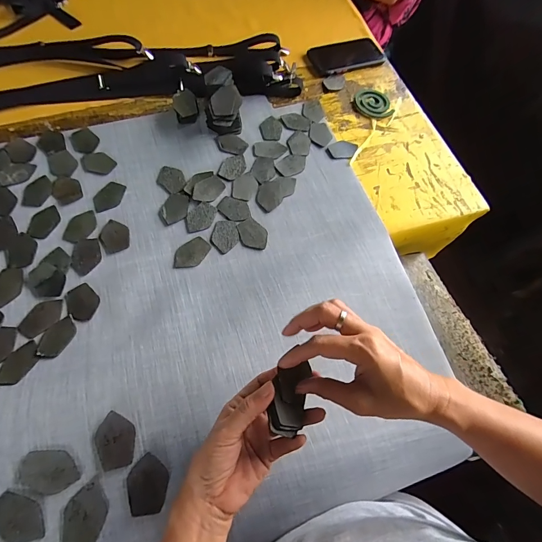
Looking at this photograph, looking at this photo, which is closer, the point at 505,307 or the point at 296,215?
the point at 296,215

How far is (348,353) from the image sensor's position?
277 millimetres

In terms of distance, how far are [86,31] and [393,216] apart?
0.72 metres

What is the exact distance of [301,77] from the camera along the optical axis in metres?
0.67

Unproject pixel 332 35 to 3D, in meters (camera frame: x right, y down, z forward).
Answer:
(0.132, -0.505, 0.722)

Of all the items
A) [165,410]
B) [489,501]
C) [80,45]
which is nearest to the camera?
[165,410]

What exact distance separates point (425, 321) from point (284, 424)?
0.28 m

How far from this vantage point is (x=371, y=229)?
1.708ft

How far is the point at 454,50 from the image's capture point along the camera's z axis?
1269 mm

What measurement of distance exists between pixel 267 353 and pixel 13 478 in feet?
0.92

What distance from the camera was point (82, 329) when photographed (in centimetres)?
42.2

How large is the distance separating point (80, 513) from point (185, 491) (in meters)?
0.12

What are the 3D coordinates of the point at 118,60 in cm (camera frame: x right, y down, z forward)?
(-29.2, -40.5, 64.7)

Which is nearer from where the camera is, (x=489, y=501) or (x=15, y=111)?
(x=489, y=501)

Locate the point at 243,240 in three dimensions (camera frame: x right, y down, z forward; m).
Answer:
(-0.041, -0.044, 0.497)

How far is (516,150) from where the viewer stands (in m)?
1.19

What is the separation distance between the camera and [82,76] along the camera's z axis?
63.0 centimetres

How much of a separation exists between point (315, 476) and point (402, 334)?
214 millimetres

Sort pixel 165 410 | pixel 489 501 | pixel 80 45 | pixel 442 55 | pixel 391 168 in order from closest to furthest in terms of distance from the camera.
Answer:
1. pixel 165 410
2. pixel 489 501
3. pixel 391 168
4. pixel 80 45
5. pixel 442 55

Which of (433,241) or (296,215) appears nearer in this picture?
(296,215)

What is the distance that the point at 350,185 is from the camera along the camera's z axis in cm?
56.0

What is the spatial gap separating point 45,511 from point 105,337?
17.5 centimetres

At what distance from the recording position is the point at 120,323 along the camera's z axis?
421mm
